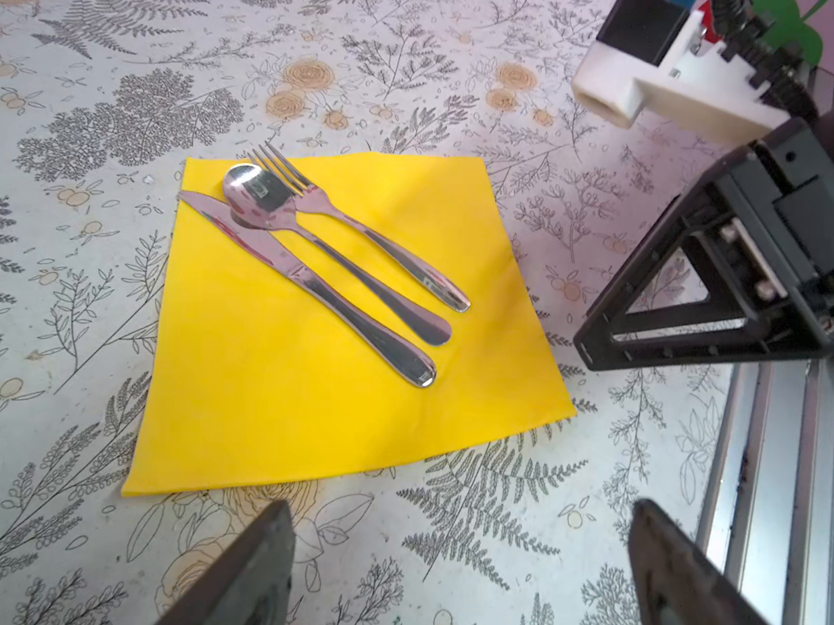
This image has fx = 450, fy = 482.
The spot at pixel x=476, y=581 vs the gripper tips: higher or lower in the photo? Lower
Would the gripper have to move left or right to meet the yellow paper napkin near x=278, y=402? Left
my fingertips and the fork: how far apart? 0.240 m
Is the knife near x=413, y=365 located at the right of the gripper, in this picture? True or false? False
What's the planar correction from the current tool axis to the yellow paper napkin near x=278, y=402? Left 0.089 m / down 0.069 m
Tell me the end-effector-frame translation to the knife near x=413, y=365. Left 0.025 m / down 0.068 m / forward 0.134 m
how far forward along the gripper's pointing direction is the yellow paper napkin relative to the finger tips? 0.110 m
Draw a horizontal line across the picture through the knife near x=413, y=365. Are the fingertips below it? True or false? True
